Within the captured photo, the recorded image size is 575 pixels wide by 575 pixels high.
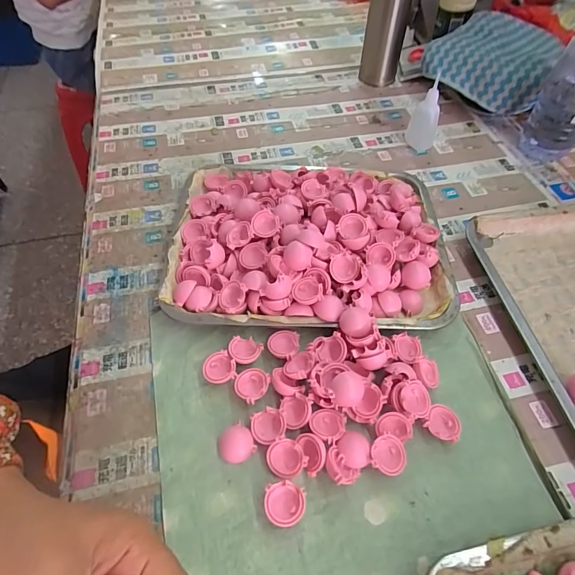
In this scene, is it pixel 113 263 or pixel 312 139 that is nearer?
pixel 113 263

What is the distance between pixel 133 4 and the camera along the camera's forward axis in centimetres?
92.9

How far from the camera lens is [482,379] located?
37.2cm

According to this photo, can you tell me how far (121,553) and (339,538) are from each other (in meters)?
0.151

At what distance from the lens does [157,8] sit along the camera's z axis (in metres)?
0.907

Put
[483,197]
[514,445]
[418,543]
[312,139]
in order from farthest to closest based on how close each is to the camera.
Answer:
1. [312,139]
2. [483,197]
3. [514,445]
4. [418,543]

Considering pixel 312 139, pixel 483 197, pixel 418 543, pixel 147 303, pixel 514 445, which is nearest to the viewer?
pixel 418 543

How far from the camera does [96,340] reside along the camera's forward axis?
390mm

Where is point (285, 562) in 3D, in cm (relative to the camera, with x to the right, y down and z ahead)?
(-0.1, 19.6, 28.5)

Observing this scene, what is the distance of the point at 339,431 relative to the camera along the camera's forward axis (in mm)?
329

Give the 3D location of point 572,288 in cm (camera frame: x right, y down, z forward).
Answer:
(31.1, 0.2, 43.6)

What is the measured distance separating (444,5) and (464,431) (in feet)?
2.321

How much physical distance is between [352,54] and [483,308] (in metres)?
0.594

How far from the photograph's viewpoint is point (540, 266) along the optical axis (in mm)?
452

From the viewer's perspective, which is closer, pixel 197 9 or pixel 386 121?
pixel 386 121

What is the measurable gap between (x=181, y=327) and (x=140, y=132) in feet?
1.199

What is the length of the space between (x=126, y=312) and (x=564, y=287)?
1.543ft

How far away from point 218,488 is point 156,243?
27.6 centimetres

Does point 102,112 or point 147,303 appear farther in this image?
point 102,112

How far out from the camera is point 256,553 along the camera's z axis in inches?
11.30

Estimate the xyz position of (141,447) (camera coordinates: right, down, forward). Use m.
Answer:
(-0.121, 0.132, 0.330)

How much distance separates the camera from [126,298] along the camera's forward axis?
421 mm

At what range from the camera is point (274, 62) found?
0.741 meters
